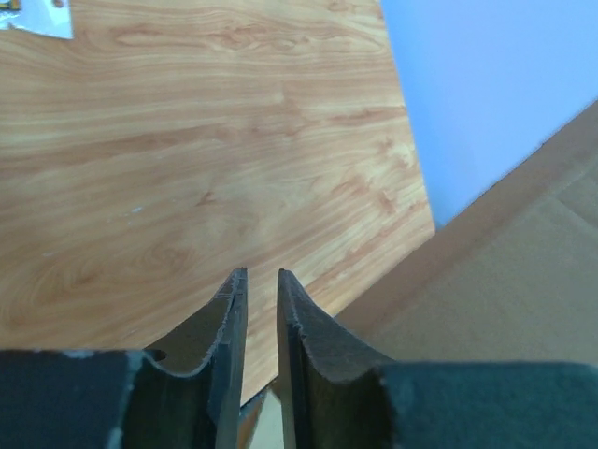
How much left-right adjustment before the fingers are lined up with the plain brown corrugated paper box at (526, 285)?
Right by 8.5 cm.

